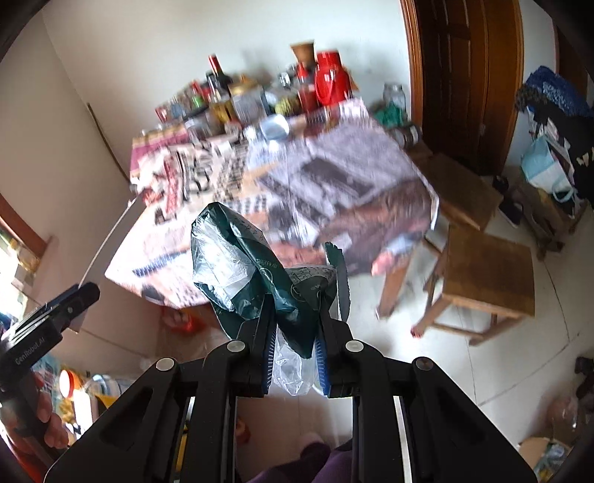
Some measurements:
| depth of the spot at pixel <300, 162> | 483 millimetres |
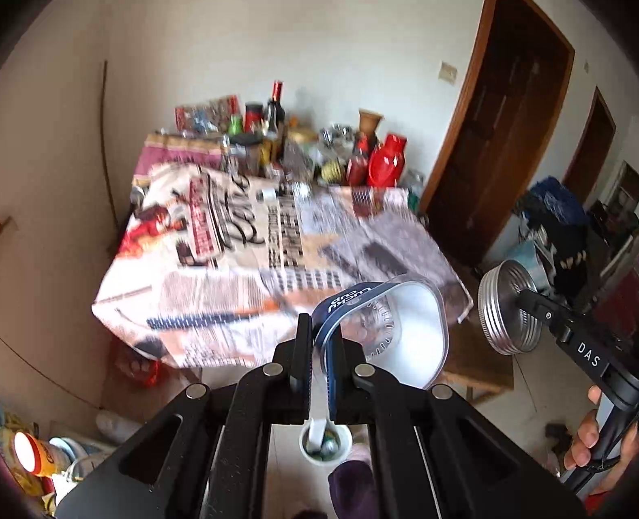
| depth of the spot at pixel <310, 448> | 713 millimetres |
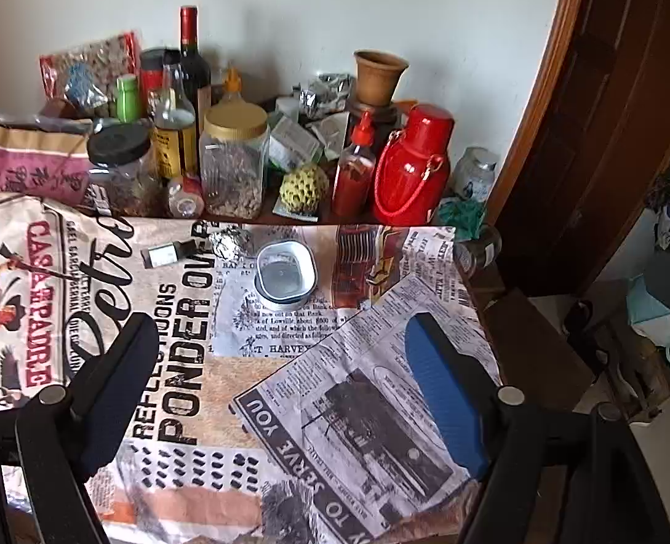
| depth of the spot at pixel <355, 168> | 545 millimetres |
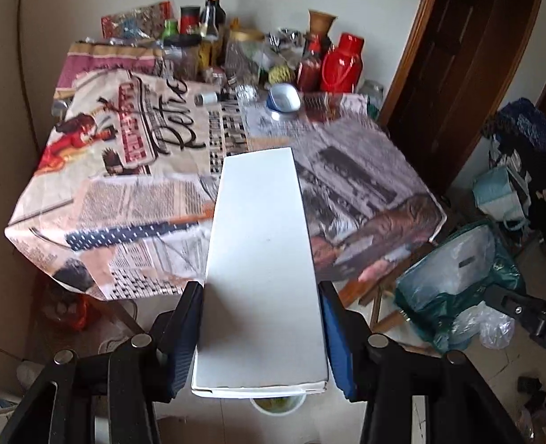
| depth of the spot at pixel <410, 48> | 885 millimetres |
